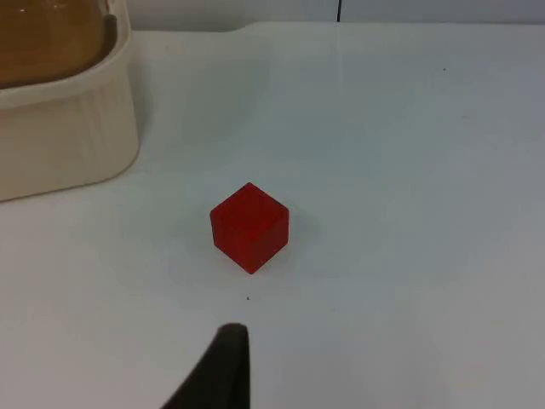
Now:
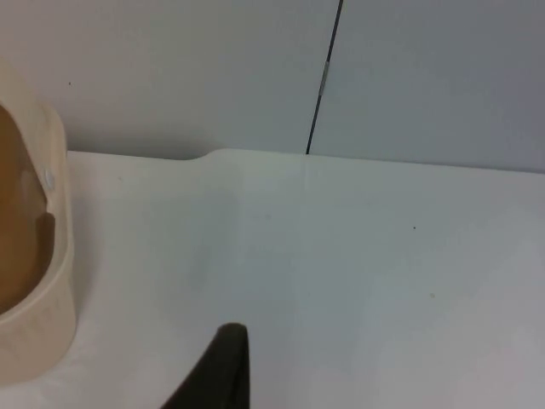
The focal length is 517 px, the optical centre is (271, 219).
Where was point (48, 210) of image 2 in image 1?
[110, 13]
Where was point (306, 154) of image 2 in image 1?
[336, 22]
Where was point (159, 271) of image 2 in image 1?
[206, 110]
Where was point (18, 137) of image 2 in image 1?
out of view
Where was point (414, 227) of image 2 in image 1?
[441, 72]
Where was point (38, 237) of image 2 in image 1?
[103, 29]
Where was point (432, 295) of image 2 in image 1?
[460, 119]
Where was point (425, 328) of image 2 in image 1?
[454, 142]
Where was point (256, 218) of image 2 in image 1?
[291, 71]
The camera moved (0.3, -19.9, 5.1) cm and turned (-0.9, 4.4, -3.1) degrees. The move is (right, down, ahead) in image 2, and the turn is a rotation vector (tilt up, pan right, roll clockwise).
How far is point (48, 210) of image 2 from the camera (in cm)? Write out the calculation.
In image 1: (110, 13)
Lens distortion: small
With the camera's turn undone = (110, 13) rotated by (0.9, -4.4, 3.1) degrees = (76, -12)
Parallax in y = -12 - 210 = -222 px
Pixels from centre = -12 - 219 = -231 px
Depth = (focal length * move down - pixels from centre * move ahead) / parallax = (517 * (-19.9) - (-231) * 5.1) / (-222) = (-10288.3 - (-1178.1)) / (-222) = -9110.2 / (-222) = 41.0 cm
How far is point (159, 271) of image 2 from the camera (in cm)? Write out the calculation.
In image 1: (206, 110)
Lens distortion: small
With the camera's turn undone = (206, 110) rotated by (0.9, -4.4, 3.1) degrees = (171, 96)
Parallax in y = 96 - 271 = -175 px
Pixels from centre = 96 - 219 = -123 px
Depth = (focal length * move down - pixels from centre * move ahead) / parallax = (517 * (-19.9) - (-123) * 5.1) / (-175) = (-10288.3 - (-627.3)) / (-175) = -9661 / (-175) = 55.2 cm
